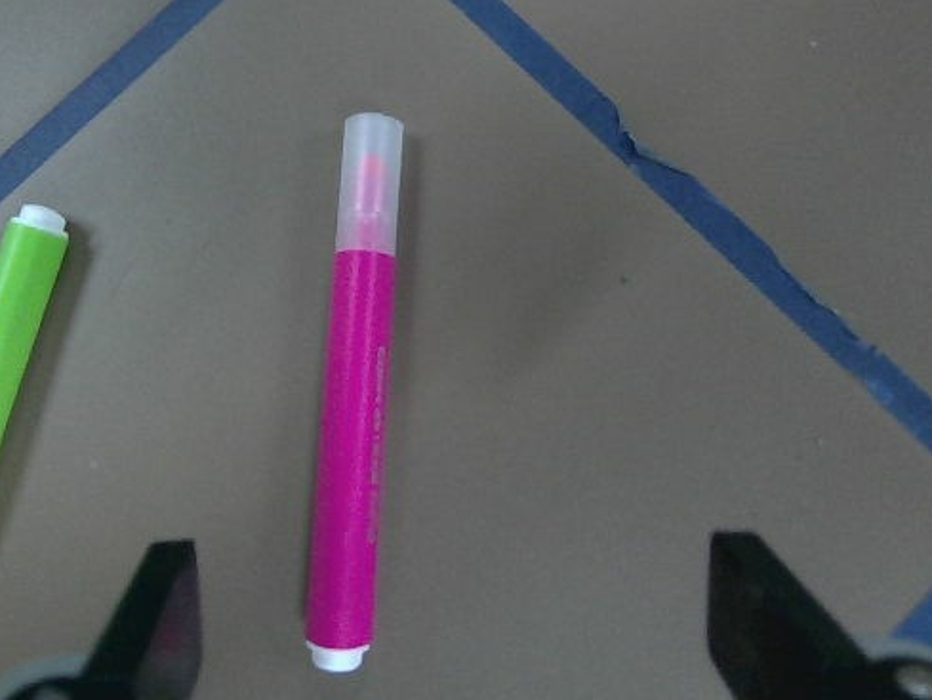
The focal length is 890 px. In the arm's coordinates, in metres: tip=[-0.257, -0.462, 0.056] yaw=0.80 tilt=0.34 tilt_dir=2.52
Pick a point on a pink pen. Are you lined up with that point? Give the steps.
Pink pen: at (364, 262)
Spot straight below the gripper: (448, 534)
Offset right in the picture ≈ -0.018 m
Offset up in the picture ≈ 0.065 m
Picture right, in the arm's axes = (cos(yaw), sin(yaw)) = (cos(0.80), sin(0.80)) = (0.697, 0.717)
Picture up, in the arm's axes = (-sin(yaw), cos(yaw)) = (-0.717, 0.697)
Move = offset right × picture right + offset up × picture up = -0.018 × (0.697, 0.717) + 0.065 × (-0.717, 0.697) = (-0.059, 0.032) m
New position = tip + move = (-0.257, -0.462) + (-0.059, 0.032) = (-0.316, -0.430) m
Length of the move = √((-0.059)² + 0.032²) = 0.067 m
Lined up (within 0.02 m)? 0.067 ≥ 0.02, so no
